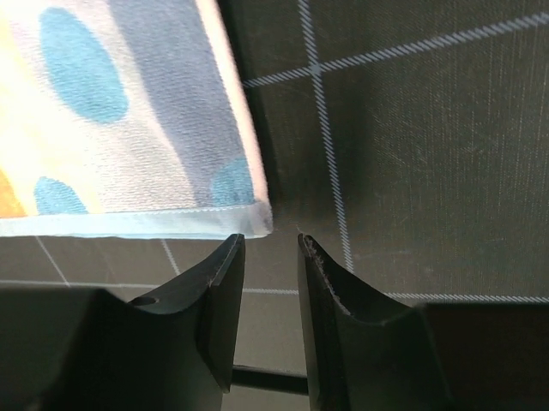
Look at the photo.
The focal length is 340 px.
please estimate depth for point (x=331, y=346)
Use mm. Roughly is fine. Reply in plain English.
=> Approximately 70mm.
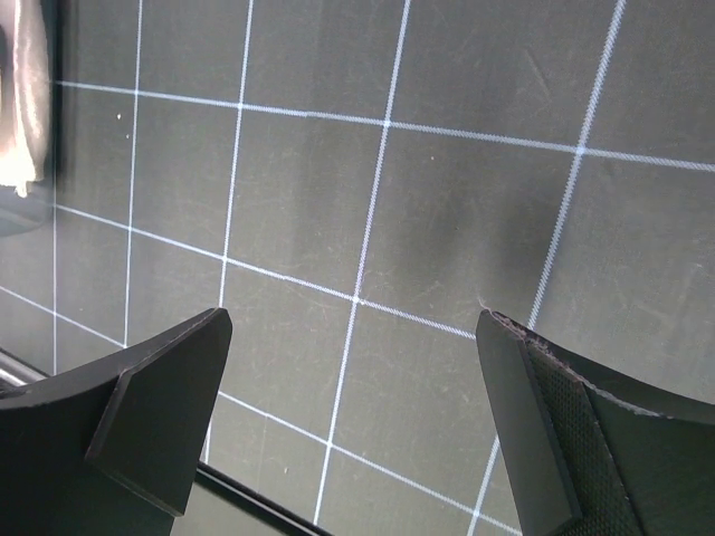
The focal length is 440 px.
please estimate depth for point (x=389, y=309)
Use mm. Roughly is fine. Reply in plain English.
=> Approximately 270mm.
